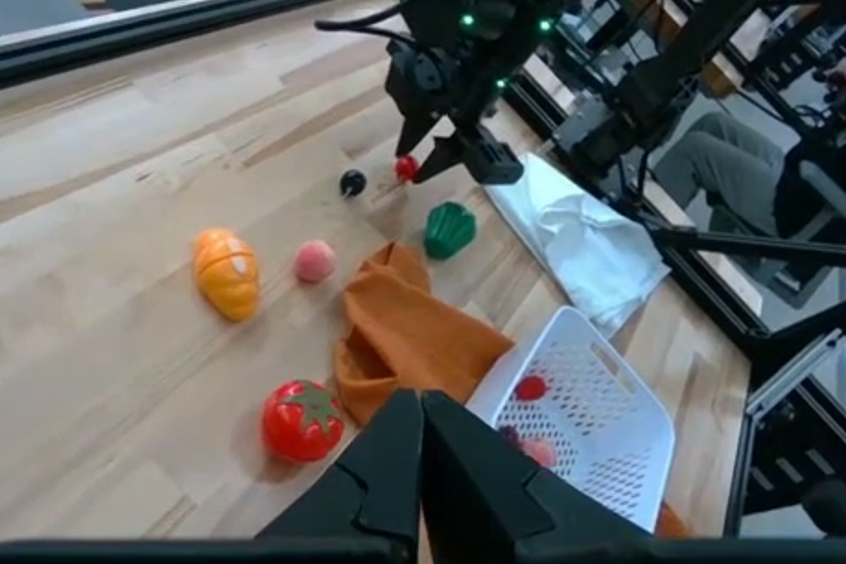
To fit around the tomato at (303, 421), the fingers should spread 1.9 inches.
Along the camera's viewing axis, the red cherry at (537, 384) is 21.3 inches out.
Of the tomato at (303, 421) and the white perforated plastic container, the one with the larger depth is the white perforated plastic container.
